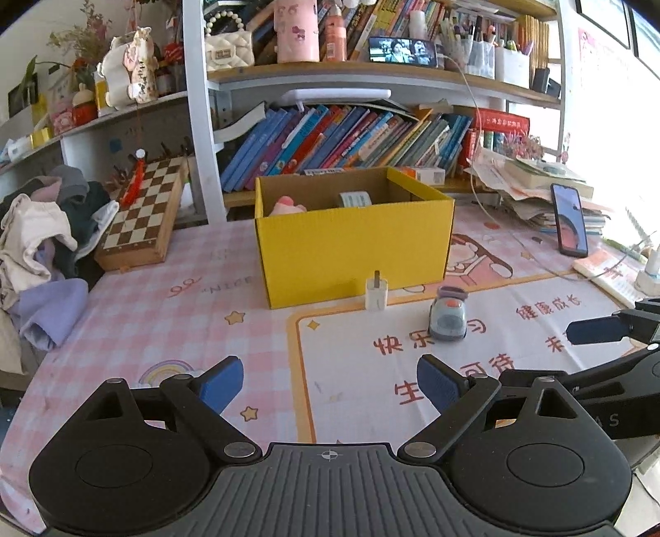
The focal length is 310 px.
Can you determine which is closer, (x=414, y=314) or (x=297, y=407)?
(x=297, y=407)

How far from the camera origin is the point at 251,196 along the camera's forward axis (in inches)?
25.71

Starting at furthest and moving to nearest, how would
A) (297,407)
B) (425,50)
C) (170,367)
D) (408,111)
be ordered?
(408,111) > (425,50) > (170,367) > (297,407)

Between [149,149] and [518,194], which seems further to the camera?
[149,149]

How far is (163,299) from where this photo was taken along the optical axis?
1.299 feet

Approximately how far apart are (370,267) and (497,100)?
93.1cm

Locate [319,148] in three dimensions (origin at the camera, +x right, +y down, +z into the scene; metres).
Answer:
(-0.026, -0.315, 0.665)

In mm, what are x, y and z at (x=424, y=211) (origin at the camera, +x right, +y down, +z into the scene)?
(109, -85, 342)

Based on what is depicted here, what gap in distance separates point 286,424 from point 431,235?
27.0cm

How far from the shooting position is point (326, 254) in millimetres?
344

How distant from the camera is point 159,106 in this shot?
2.052 feet

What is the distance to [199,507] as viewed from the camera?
0.041 m

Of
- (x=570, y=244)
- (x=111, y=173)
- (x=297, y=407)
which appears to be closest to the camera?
(x=297, y=407)

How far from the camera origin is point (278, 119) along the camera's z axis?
0.620 metres

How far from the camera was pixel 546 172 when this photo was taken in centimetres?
53.0

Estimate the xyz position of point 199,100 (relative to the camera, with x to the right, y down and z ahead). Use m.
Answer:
(-0.260, -0.362, 0.489)

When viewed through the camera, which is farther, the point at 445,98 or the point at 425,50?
the point at 445,98

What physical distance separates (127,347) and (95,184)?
496 millimetres

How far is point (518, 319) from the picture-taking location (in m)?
0.332

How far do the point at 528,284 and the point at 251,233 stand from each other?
1.614 feet

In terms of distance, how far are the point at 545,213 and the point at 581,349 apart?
384mm

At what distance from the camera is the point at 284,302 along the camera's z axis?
14.49 inches

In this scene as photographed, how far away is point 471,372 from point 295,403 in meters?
0.170
